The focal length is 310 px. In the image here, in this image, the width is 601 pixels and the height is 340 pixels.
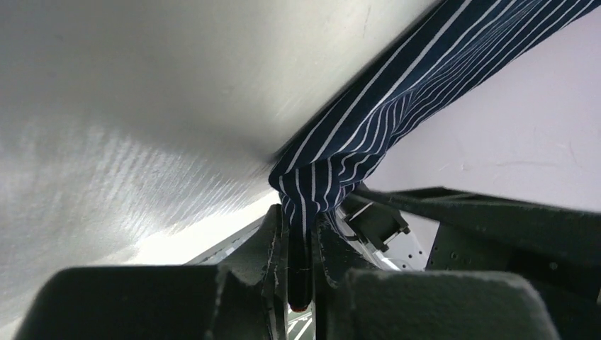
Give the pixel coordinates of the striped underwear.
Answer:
(383, 120)

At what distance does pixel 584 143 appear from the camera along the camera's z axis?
612 millimetres

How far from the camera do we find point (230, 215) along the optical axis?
20.4 cm

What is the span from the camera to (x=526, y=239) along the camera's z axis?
0.464 ft

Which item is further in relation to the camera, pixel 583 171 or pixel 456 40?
pixel 583 171

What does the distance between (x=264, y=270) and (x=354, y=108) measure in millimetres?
72

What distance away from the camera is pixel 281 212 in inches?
5.04

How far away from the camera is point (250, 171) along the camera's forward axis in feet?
0.43

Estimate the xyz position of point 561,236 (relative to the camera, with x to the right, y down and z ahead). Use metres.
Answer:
(0.109, 0.025, 0.134)

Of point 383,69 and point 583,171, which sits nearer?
point 383,69

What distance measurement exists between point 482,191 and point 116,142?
79.9cm

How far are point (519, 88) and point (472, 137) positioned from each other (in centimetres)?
13.3

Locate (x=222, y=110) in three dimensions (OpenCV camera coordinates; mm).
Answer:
(-20, -15, 67)

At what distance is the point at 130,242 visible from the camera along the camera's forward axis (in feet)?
0.37

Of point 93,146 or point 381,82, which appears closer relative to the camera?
point 93,146

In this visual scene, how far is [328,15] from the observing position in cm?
6.3

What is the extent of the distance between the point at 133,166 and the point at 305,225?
0.06 meters

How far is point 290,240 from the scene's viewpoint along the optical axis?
100mm
